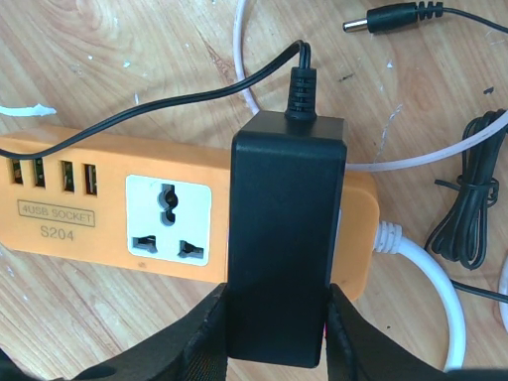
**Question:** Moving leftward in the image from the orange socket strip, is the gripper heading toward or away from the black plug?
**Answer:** away from

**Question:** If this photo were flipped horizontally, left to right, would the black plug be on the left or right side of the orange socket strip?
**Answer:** left

